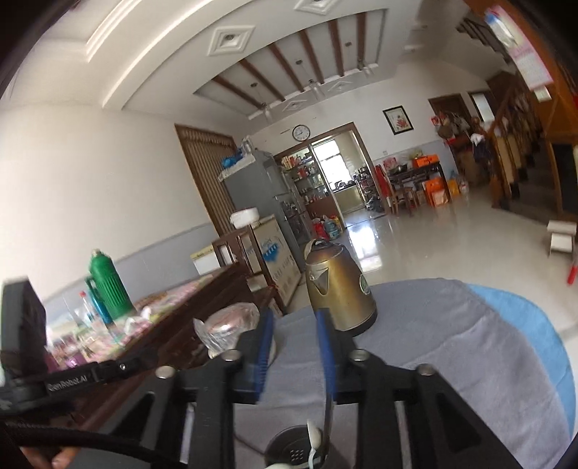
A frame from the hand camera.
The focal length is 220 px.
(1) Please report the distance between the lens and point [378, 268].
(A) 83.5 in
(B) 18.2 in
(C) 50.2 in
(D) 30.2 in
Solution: A
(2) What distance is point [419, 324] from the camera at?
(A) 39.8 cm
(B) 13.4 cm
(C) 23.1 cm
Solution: A
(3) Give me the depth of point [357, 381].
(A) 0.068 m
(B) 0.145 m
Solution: A
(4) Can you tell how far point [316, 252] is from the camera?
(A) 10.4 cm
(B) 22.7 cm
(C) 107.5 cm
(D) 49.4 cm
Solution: D
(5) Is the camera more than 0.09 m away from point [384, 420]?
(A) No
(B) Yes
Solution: A
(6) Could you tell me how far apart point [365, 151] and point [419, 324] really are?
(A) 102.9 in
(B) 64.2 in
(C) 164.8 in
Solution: C
